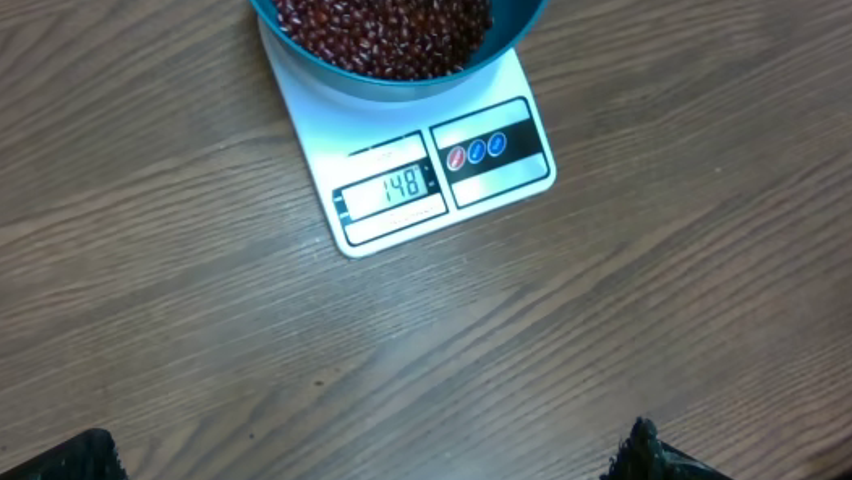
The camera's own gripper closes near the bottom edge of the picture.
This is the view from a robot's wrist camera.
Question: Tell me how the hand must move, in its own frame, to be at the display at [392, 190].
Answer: right 1.0 centimeters, down 2.7 centimeters, forward 25.3 centimeters

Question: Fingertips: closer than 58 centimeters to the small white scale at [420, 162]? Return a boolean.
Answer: true

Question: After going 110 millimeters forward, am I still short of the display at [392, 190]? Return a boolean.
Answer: true

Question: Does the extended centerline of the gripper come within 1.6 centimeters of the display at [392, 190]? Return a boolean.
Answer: false

